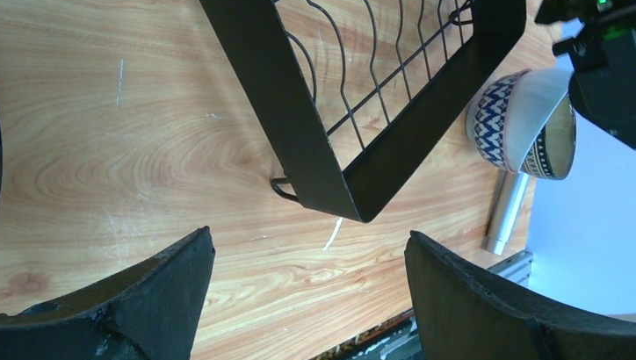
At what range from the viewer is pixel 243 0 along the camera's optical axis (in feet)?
0.59

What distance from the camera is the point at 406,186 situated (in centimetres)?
38.7

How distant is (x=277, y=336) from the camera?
28.9 cm

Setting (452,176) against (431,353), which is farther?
(452,176)

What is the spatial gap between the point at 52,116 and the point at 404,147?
21.2 cm

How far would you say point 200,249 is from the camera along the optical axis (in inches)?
5.10

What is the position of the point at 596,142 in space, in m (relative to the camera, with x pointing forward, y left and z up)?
(0.688, -0.502, 0.067)

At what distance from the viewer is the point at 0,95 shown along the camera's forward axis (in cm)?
15.5

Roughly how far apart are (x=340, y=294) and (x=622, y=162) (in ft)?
2.04

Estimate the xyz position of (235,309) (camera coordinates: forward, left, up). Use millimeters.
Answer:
(257, 57, -89)

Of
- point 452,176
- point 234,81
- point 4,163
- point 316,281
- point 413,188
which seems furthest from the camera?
point 452,176

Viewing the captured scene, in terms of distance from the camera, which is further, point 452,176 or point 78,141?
point 452,176

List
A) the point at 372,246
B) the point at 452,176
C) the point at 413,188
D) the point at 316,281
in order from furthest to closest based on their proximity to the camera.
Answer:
the point at 452,176 > the point at 413,188 > the point at 372,246 > the point at 316,281

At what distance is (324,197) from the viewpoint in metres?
0.22

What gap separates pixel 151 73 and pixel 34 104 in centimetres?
5.5

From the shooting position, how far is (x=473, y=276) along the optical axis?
3.84 inches

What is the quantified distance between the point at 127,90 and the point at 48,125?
0.129 ft

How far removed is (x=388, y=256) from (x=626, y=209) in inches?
21.58

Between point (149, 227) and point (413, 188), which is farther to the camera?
point (413, 188)

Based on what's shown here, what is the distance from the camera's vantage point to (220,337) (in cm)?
25.1

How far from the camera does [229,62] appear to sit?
8.96 inches

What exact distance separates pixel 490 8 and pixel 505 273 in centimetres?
47.6

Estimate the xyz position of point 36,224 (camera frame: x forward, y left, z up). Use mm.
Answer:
(170, 129, -20)
